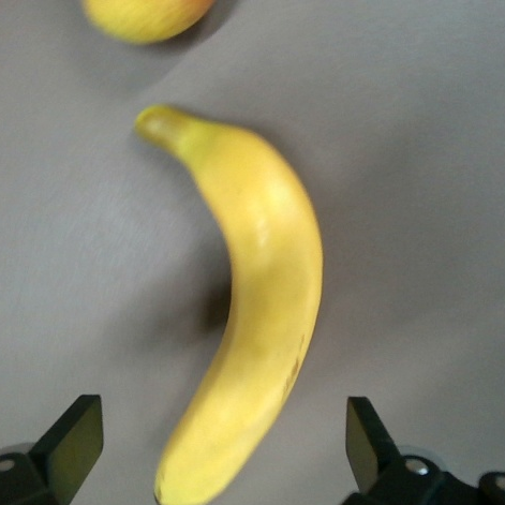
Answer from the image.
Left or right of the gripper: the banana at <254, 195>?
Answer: Right.
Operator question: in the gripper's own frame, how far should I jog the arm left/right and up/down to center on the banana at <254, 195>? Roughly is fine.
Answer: Right: 1 cm, up: 9 cm.
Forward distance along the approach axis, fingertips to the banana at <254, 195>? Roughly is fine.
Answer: 1 cm.
